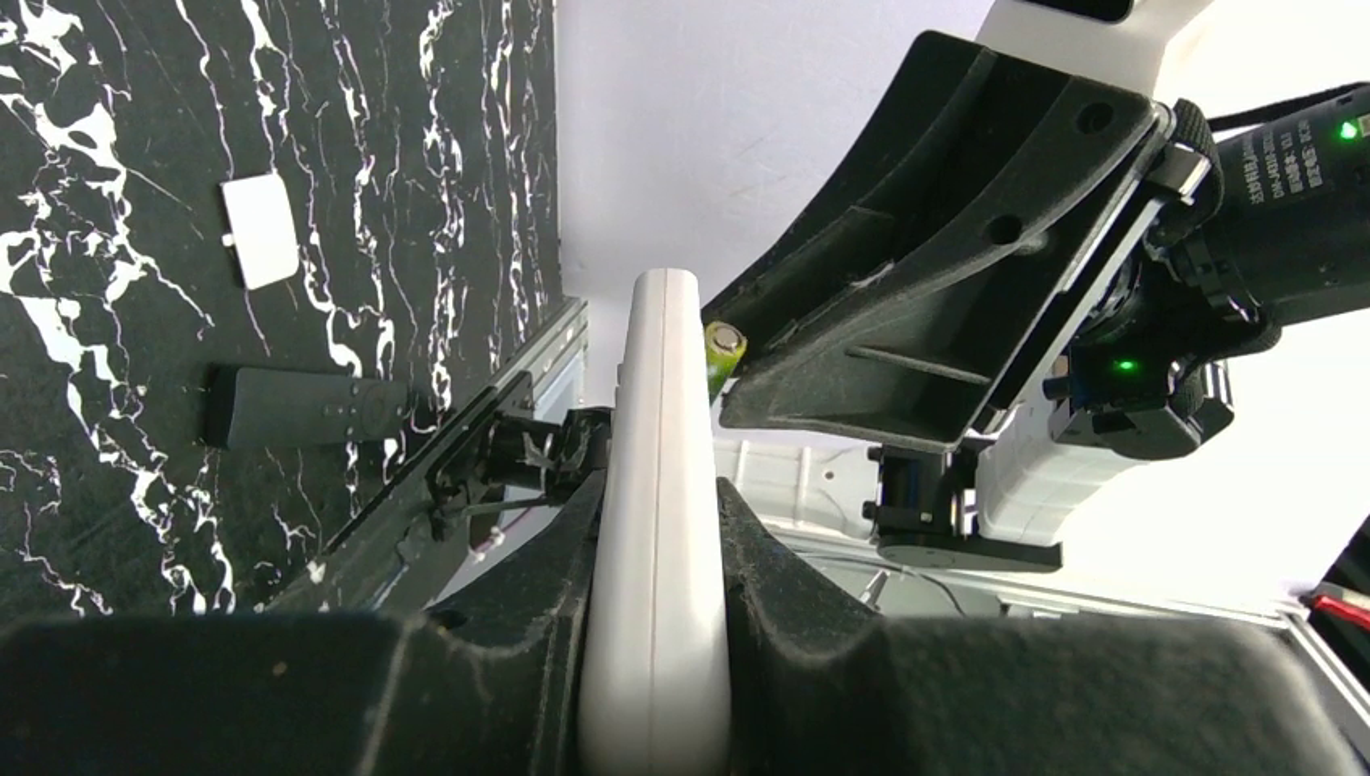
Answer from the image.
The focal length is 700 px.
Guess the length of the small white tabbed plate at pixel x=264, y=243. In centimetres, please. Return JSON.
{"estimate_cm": 4.9}
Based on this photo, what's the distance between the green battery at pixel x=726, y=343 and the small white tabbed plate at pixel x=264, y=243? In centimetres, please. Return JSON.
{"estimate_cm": 26.7}
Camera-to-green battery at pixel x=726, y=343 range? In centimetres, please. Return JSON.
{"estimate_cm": 17.1}
